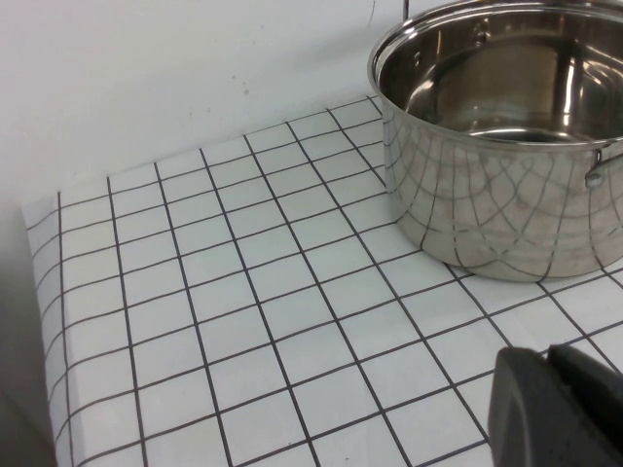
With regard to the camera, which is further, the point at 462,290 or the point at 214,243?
the point at 214,243

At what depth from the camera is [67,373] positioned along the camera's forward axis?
0.417 m

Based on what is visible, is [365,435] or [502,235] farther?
[502,235]

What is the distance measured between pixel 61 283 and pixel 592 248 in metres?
0.408

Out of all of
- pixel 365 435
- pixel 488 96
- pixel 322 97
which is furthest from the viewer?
pixel 322 97

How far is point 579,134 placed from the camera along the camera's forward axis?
534 millimetres

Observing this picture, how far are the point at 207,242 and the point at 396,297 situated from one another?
17.1cm

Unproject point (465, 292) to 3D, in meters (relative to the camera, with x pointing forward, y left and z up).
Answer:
(0.422, -0.110, -0.041)

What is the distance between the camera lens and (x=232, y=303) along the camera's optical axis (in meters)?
0.443

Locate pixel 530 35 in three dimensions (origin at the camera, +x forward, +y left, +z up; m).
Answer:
(0.504, -0.186, 0.172)

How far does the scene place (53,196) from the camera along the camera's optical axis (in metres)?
0.576

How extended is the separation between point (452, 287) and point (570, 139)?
215 millimetres

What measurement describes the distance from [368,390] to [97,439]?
0.174 meters

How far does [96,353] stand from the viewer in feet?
1.387

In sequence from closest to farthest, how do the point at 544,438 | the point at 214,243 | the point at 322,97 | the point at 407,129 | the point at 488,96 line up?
the point at 544,438 < the point at 407,129 < the point at 214,243 < the point at 488,96 < the point at 322,97

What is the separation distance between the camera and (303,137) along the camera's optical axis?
1.962 feet

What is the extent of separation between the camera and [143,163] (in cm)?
59.7

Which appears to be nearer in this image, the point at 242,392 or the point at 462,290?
the point at 242,392

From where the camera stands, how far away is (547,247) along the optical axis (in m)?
0.391

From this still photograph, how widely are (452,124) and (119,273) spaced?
0.329 m

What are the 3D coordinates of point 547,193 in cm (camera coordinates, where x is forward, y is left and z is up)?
(35.5, -14.2, 2.6)

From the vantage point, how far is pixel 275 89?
0.608m

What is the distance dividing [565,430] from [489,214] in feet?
1.023
